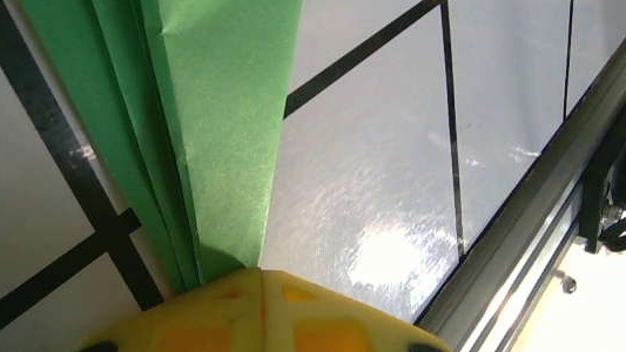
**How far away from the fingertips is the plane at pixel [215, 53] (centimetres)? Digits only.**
5

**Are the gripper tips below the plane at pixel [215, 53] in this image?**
yes

